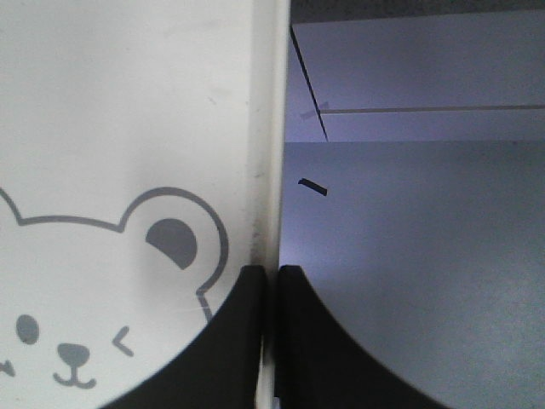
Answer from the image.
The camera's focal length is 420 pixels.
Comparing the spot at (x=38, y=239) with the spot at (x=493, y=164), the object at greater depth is the spot at (x=493, y=164).
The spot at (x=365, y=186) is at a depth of 109.1 centimeters.
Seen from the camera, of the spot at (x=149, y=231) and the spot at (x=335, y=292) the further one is the spot at (x=335, y=292).
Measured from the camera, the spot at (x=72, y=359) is 15.2 centimeters away.
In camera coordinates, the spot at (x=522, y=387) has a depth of 95.9 centimeters.
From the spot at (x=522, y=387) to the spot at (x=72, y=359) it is 109.7 centimeters.
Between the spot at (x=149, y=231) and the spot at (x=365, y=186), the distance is 98.8 centimeters.
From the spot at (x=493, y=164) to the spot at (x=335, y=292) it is 49.8 centimeters.
